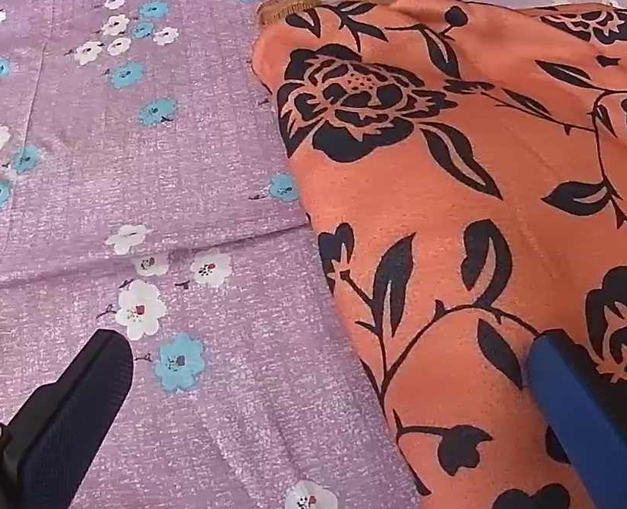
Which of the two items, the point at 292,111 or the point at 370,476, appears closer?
the point at 370,476

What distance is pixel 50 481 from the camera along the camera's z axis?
2.68 inches

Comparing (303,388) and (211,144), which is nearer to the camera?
(303,388)

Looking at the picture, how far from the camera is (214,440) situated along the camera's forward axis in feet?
0.52

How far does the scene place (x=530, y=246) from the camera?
13.1 centimetres

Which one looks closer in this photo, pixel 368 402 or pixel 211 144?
pixel 368 402

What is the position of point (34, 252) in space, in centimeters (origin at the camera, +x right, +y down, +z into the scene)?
(-13.6, 0.3, 20.2)

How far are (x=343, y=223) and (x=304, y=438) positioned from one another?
0.08 metres

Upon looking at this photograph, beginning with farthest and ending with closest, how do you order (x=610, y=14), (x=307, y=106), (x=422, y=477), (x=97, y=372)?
(x=610, y=14) > (x=307, y=106) > (x=422, y=477) > (x=97, y=372)

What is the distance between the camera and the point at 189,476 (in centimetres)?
15.2

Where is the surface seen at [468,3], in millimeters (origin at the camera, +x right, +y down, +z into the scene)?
(79, -126, 205)

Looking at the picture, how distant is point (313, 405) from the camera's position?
165 mm

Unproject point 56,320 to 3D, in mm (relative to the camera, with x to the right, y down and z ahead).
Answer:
(-113, 32, 185)

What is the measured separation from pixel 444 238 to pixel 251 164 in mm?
120

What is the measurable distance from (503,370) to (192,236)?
13.8cm

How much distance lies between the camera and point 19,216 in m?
0.21

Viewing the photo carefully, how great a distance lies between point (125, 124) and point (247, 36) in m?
0.10

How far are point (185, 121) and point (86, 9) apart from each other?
183mm

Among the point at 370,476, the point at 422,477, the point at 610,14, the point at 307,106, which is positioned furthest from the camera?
the point at 610,14

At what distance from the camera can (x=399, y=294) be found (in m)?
0.14

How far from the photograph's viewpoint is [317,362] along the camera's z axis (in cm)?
17.4

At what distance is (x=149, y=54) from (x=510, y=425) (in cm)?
28.7

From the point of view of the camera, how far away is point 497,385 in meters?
0.11
